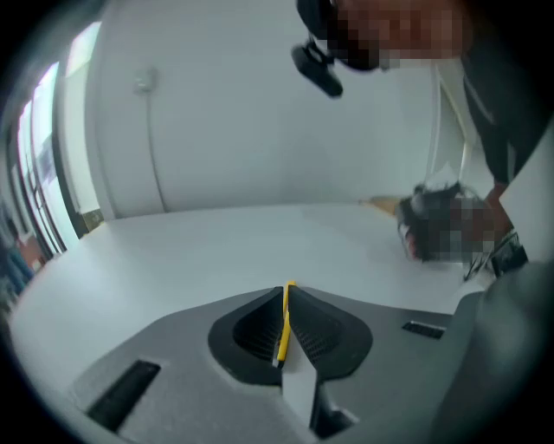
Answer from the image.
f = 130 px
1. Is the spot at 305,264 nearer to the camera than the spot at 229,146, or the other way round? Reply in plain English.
That would be the spot at 305,264.
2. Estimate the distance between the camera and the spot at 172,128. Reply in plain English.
The camera is 33.6 cm from the spot at 172,128.
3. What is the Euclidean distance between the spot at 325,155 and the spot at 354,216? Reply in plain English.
approx 30.9 cm
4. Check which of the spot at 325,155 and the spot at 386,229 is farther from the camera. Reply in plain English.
That would be the spot at 325,155.
